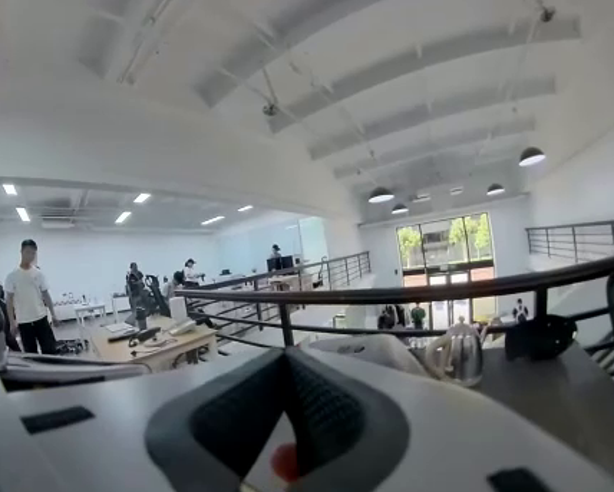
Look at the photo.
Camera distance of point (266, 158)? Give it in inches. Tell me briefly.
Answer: The range from the camera to point (266, 158) is 146.6 in.
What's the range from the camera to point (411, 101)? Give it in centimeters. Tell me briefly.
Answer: The camera is separated from point (411, 101) by 347.4 cm.
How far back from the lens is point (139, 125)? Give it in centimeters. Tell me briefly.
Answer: Point (139, 125) is at a depth of 182.5 cm.
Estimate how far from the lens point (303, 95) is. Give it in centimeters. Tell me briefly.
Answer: The estimated depth of point (303, 95) from the camera is 309.7 cm.
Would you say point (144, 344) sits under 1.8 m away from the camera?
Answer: yep
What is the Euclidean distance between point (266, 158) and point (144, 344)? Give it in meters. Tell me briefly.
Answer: A straight line from point (266, 158) to point (144, 344) would be 3.450 m long.
